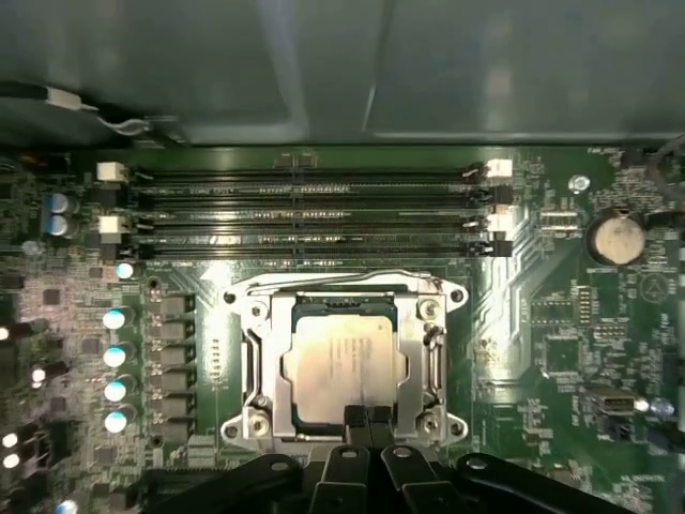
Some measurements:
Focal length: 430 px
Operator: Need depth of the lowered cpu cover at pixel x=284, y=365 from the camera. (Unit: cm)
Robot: 17.1 centimeters
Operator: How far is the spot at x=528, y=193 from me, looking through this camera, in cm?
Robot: 17.7 centimeters
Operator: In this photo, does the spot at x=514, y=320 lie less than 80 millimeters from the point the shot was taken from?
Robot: no
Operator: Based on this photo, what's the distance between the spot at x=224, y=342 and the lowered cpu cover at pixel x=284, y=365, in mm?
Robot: 27 millimeters
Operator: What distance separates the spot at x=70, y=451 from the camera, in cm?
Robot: 17.6 centimeters
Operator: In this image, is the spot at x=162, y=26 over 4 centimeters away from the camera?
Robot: yes
